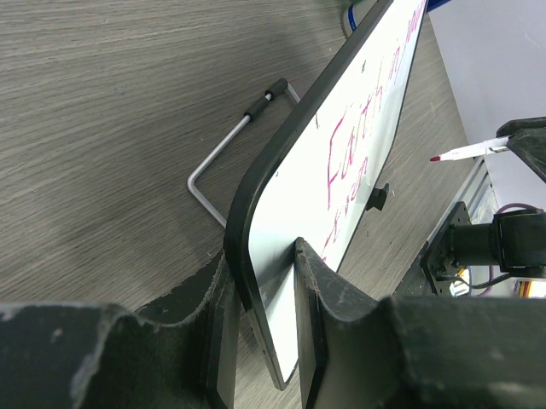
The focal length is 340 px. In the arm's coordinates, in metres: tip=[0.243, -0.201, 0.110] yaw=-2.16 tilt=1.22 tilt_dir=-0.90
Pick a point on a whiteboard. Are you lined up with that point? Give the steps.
Whiteboard: pixel (305, 187)
Where the gripper would land if lowered vertically: (172, 259)
Offset right in the picture ≈ -0.001 m
Offset up in the picture ≈ 0.022 m
Picture right, in the arm's axes = (cos(yaw), sin(yaw)) = (cos(-2.16), sin(-2.16)) = (-0.556, -0.831)
Picture up, in the arm's axes = (-sin(yaw), cos(yaw)) = (0.831, -0.556)
Move = offset right × picture right + offset up × picture up = -0.001 × (-0.556, -0.831) + 0.022 × (0.831, -0.556) = (0.019, -0.011) m
Goal = tip + move = (0.243, -0.201) + (0.019, -0.011) = (0.262, -0.212) m
Distance to move = √(0.019² + (-0.011)²) = 0.022 m
Lined up (within 0.02 m)? 0.022 ≥ 0.02, so no
